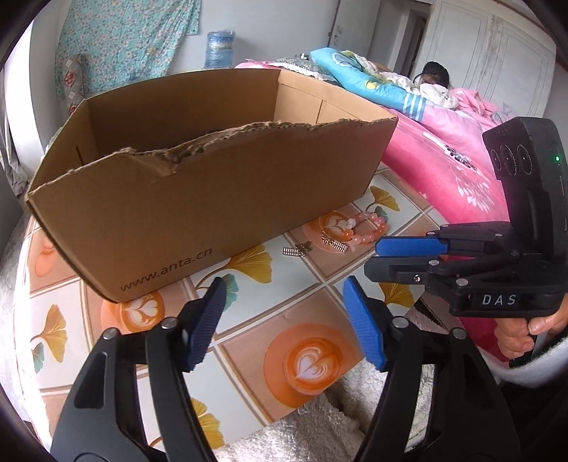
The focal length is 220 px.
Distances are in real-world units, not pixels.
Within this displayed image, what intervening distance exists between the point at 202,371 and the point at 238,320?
0.046 m

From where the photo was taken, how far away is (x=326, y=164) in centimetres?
16.6

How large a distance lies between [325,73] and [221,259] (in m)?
0.806

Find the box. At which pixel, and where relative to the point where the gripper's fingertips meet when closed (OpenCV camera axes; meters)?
(199, 210), offset (-0.050, -0.044, -0.011)

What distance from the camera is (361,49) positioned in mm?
2117

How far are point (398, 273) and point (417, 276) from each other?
13mm

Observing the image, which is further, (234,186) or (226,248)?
(226,248)

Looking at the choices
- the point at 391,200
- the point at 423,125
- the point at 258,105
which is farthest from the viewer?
the point at 423,125

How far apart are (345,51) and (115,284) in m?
1.145

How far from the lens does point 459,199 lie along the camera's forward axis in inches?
11.73

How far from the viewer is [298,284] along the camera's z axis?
0.565 ft

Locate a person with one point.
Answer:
(433, 80)

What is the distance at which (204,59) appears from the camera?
1496mm

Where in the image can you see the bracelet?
[358, 231]

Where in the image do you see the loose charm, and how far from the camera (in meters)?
[298, 250], 0.195 meters

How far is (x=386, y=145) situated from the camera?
213 mm

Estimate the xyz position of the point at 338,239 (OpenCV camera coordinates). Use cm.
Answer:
(5.2, 1.3, 21.3)

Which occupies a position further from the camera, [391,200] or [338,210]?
[391,200]

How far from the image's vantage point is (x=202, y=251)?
14.8 centimetres

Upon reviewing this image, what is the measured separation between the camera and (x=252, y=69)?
0.871 feet

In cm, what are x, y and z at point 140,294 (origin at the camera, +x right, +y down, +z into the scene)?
(-11.0, 5.2, 13.3)
